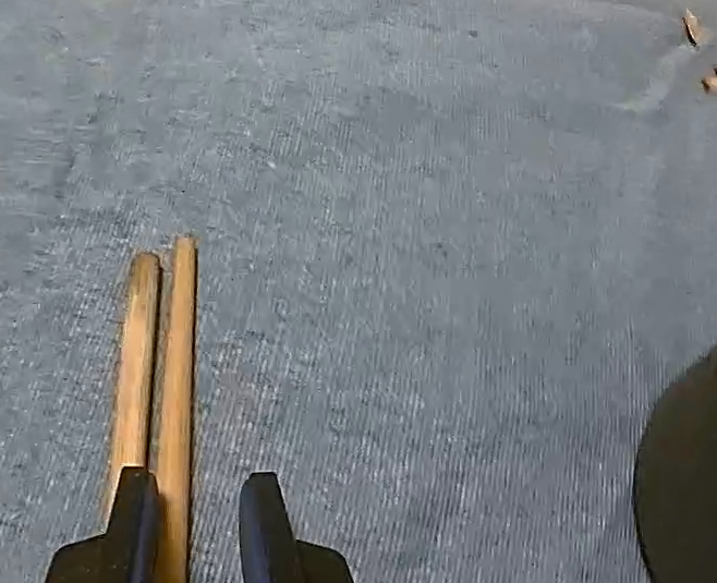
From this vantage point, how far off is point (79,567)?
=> About 0.086 m.
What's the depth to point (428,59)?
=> About 0.211 m.
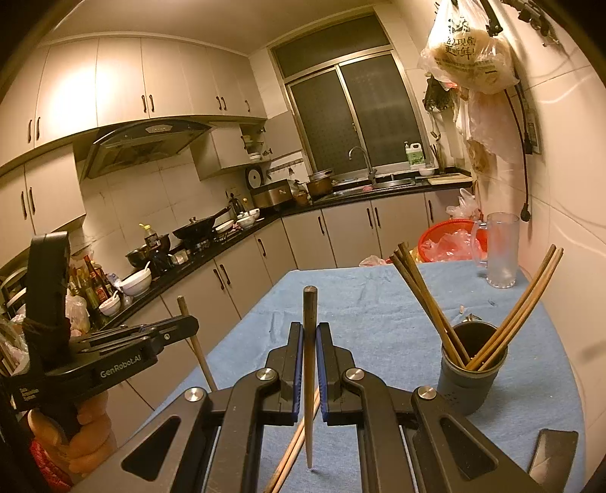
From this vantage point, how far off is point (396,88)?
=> About 1.469 m.
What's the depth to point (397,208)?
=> About 1.401 m.
